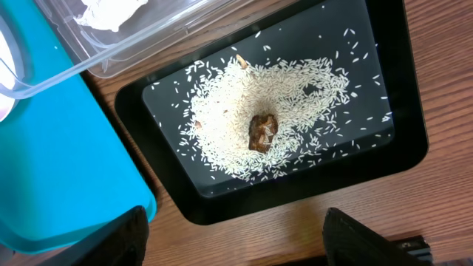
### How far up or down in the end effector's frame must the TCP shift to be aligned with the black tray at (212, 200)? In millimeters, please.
It's 147 mm down in the gripper's frame.

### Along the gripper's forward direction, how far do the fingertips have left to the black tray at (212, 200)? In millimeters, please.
Around 183 mm forward.

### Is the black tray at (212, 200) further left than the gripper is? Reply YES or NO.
YES

